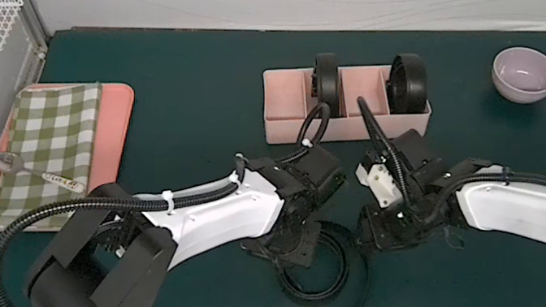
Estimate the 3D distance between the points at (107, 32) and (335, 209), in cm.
70.1
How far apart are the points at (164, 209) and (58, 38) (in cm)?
84.1
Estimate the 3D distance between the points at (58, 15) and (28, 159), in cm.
33.8
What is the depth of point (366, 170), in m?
0.898
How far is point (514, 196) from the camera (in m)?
0.623
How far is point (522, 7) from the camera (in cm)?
123.7
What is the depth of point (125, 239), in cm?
53.3
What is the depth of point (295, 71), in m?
1.087
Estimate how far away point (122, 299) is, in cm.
47.5
